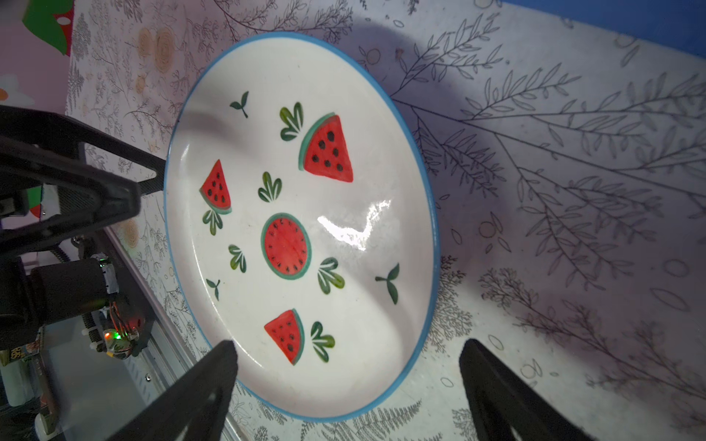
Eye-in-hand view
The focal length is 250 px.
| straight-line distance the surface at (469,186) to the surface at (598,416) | 10.6 cm |
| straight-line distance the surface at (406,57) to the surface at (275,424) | 27.0 cm |
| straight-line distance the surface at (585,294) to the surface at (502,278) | 3.0 cm |
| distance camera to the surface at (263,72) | 14.0 cm |
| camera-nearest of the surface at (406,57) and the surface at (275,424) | The surface at (406,57) |
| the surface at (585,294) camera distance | 10.4 cm |
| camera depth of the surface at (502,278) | 11.9 cm |
